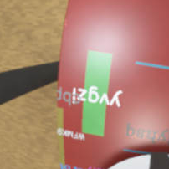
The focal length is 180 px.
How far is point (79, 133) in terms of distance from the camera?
0.748ft

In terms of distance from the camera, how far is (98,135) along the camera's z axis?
220mm

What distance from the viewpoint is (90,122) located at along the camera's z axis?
219 mm

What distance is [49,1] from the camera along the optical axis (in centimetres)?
90.2

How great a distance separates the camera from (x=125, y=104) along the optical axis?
0.201m

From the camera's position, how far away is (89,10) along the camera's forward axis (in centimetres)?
19.5

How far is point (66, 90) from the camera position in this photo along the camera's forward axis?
222 millimetres
